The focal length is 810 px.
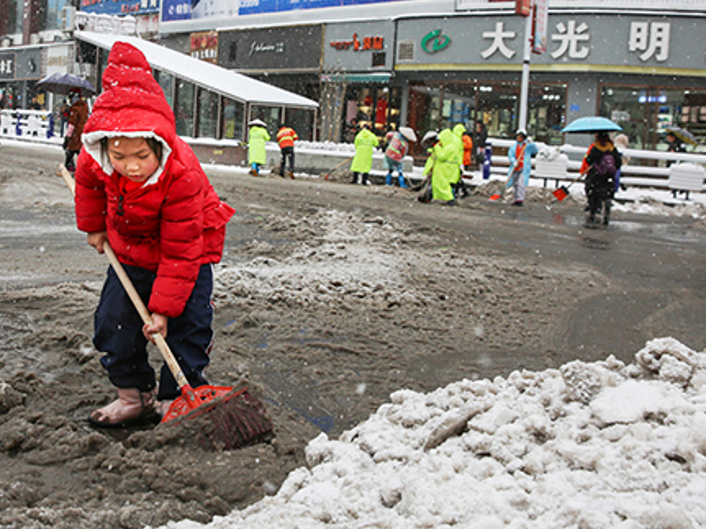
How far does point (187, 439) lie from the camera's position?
10.3 ft

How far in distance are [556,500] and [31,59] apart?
42.5 metres

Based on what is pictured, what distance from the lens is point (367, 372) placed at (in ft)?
14.2

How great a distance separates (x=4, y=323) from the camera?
189 inches

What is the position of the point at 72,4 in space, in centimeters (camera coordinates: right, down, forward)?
(-1322, -1230, 3740)

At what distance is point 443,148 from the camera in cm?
1578

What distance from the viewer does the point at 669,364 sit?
10.7 ft

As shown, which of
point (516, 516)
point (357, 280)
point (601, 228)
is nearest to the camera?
point (516, 516)

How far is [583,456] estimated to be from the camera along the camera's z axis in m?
2.55

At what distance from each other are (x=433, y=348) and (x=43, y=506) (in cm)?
274

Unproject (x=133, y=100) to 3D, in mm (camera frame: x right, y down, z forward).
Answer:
(-849, -633, 3083)

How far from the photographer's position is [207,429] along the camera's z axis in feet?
10.3

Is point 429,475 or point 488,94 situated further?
point 488,94

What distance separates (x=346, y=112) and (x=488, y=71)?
17.1 ft

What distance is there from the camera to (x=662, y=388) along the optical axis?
3.02 metres

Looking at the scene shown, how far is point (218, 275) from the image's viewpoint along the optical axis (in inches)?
244

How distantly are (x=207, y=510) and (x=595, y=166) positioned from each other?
11.9 metres

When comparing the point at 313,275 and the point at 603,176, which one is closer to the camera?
the point at 313,275

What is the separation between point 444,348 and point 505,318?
1014 millimetres

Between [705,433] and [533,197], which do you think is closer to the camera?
[705,433]

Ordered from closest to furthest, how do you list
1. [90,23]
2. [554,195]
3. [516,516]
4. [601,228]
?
[516,516] → [601,228] → [554,195] → [90,23]

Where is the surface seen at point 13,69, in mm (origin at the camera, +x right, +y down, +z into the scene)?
(-17668, -10157, 41185)

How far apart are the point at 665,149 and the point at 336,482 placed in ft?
75.8
